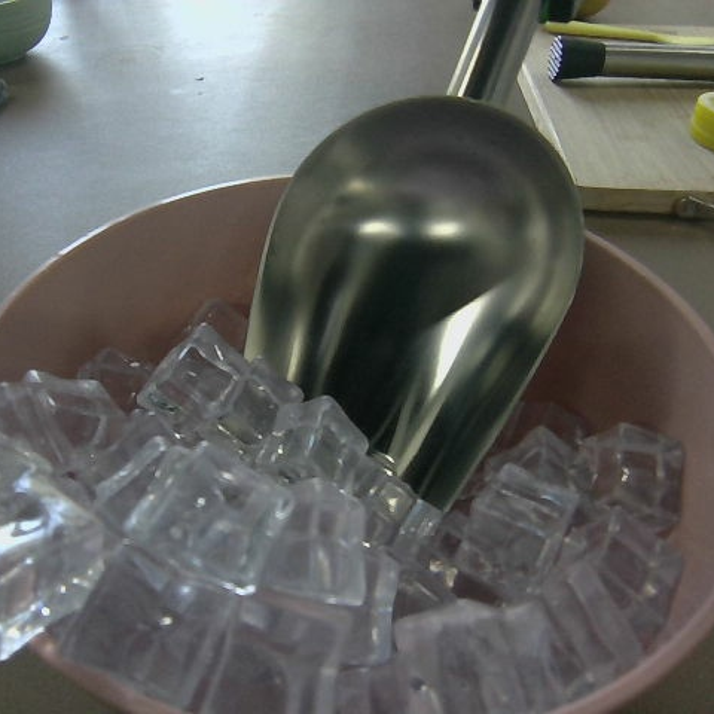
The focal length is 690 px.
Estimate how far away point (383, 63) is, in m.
0.62
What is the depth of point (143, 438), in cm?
18.1
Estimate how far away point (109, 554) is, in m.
0.14
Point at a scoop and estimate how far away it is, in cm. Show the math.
Pixel: (421, 264)
Endpoints: (318, 147), (568, 302)
Apparent size = √((568 − 318)² + (302 − 147)²) = 294 px
Actual size ≈ 8.8 cm
Distance from the camera = focal length × actual size ÷ apparent size = 690 × 8.8 ÷ 294 = 20.7 cm
